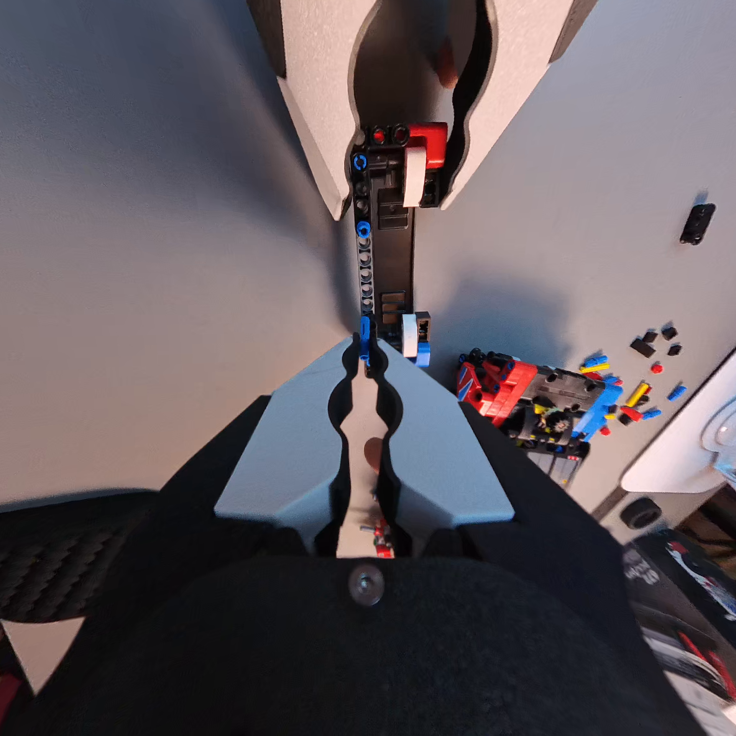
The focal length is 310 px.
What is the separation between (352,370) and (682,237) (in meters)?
0.240

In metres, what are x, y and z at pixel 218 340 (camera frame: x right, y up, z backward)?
(-0.089, 0.016, -0.185)

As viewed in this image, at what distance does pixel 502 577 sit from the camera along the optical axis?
0.051 meters

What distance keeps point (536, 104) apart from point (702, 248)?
0.162m

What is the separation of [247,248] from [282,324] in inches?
1.78

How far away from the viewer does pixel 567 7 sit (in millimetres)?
84

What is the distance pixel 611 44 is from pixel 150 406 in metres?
0.313

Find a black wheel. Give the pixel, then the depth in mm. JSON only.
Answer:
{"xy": [641, 513], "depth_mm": 362}

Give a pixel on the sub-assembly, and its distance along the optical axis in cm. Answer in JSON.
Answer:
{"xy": [392, 258], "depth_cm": 16.6}

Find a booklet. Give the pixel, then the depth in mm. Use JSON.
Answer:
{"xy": [697, 597], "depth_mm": 363}

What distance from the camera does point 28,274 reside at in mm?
151

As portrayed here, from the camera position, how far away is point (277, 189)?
0.494 ft

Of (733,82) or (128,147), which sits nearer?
(128,147)

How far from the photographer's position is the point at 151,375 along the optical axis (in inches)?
7.41

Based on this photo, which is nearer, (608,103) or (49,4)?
(49,4)

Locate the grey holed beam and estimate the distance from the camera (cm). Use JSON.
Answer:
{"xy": [365, 271], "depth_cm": 15.5}

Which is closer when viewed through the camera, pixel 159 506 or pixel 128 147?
pixel 159 506

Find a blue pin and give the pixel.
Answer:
[364, 334]

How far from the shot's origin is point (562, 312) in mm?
216

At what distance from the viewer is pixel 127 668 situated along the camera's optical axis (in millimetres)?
41

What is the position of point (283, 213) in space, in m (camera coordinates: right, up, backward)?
(-0.043, 0.078, -0.156)

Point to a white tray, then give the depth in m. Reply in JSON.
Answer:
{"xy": [677, 458], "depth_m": 0.332}

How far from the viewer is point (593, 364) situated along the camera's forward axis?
0.791 ft
